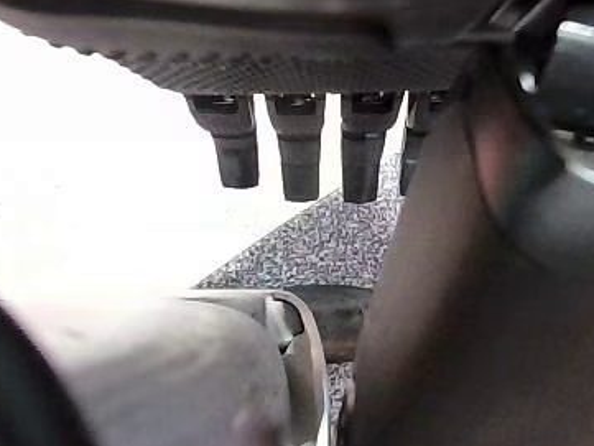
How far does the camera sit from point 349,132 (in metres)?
0.152

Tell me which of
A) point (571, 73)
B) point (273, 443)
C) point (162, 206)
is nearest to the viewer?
point (571, 73)

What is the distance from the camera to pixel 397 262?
78 millimetres

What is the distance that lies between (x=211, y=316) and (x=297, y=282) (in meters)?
0.412

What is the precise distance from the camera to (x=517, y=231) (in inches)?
2.06

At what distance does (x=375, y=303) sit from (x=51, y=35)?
6.3cm

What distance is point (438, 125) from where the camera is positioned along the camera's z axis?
0.067 m

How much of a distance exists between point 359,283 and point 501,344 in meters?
0.443

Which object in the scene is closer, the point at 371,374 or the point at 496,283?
the point at 496,283

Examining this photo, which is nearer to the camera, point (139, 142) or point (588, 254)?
point (588, 254)

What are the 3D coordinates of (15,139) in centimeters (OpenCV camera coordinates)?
(-29.4, -8.8, 54.5)

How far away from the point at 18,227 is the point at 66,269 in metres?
0.066

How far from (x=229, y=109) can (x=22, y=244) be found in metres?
0.482

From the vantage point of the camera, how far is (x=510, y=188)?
5.2cm

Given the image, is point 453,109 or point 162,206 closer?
point 453,109

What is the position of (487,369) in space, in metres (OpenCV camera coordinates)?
(0.025, 0.019, 0.064)

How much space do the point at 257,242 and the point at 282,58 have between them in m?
0.456

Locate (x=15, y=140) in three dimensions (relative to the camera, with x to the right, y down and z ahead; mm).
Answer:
(-294, -87, 545)

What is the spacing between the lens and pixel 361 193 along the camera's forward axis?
0.587 ft

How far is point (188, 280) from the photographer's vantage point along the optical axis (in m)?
0.518

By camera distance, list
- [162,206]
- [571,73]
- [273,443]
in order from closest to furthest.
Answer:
[571,73]
[273,443]
[162,206]

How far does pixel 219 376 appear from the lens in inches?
3.02

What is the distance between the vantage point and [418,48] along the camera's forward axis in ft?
0.198
